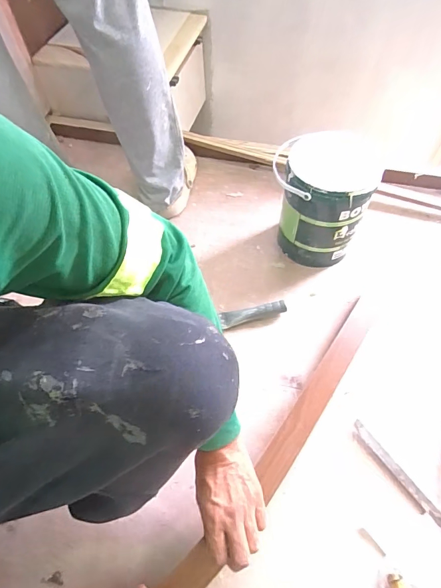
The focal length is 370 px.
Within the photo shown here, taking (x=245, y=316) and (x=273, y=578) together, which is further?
(x=245, y=316)

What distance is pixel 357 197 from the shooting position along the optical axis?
63.4 centimetres

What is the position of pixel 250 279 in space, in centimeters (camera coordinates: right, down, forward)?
(6.3, -3.1, 78.2)

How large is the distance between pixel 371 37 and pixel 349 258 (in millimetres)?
705

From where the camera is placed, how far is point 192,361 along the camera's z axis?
28.0 centimetres

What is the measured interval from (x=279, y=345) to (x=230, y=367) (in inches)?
15.86

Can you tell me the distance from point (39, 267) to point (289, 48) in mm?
1126

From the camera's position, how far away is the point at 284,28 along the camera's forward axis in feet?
3.420

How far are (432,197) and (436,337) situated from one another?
36.4cm

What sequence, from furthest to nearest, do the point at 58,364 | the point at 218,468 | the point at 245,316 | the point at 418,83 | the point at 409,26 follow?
the point at 418,83 → the point at 409,26 → the point at 245,316 → the point at 218,468 → the point at 58,364

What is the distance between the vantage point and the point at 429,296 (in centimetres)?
74.4

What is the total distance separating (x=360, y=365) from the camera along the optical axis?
26.34 inches

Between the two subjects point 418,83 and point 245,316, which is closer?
point 245,316

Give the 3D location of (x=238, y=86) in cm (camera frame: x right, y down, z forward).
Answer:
(5.6, -66.5, 119.5)

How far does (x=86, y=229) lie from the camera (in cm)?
27.9

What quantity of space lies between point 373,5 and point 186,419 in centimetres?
116.3

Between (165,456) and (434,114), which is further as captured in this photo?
(434,114)

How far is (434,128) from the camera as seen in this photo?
1192 millimetres

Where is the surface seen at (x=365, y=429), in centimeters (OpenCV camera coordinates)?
(23.7, 22.0, 60.8)

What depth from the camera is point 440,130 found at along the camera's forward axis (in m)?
1.190

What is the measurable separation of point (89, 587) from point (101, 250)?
19.26 inches

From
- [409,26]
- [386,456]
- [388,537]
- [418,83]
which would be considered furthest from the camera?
[418,83]

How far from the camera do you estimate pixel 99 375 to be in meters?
0.269
